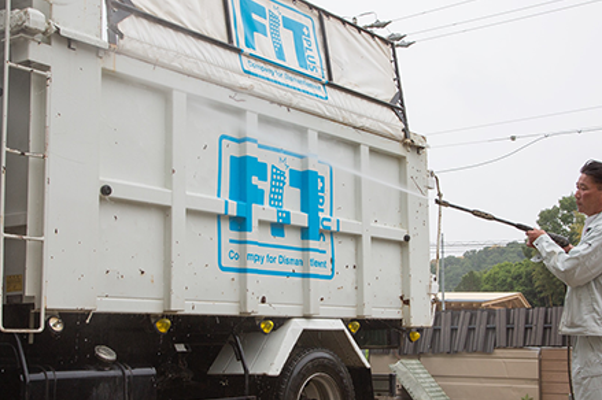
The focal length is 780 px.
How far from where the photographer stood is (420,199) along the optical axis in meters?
7.43

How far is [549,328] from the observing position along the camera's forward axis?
12.6 m

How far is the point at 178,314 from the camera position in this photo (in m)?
5.19

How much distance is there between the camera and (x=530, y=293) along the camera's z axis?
243ft

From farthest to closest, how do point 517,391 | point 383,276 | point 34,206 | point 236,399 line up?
1. point 517,391
2. point 383,276
3. point 236,399
4. point 34,206

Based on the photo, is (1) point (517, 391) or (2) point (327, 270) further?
(1) point (517, 391)

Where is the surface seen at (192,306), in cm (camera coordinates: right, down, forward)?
(-74, 72, 526)

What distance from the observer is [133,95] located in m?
5.11

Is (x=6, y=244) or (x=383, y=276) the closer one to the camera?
(x=6, y=244)

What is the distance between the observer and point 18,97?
4.53 metres

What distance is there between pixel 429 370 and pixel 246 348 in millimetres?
8287

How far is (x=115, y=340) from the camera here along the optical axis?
5.11 metres

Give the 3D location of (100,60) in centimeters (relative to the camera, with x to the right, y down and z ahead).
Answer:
(-124, -86, 486)

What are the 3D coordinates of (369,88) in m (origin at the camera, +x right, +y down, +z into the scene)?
(0.64, -1.04, 7.29)

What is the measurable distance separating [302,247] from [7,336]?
251 centimetres

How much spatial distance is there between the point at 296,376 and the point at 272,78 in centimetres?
232

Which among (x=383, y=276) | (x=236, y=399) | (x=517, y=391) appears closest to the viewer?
(x=236, y=399)

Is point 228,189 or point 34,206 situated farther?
point 228,189

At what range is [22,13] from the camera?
4389 mm

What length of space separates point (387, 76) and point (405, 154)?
819mm

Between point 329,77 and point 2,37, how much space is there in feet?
9.97

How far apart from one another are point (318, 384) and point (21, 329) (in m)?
2.76

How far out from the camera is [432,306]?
750 centimetres
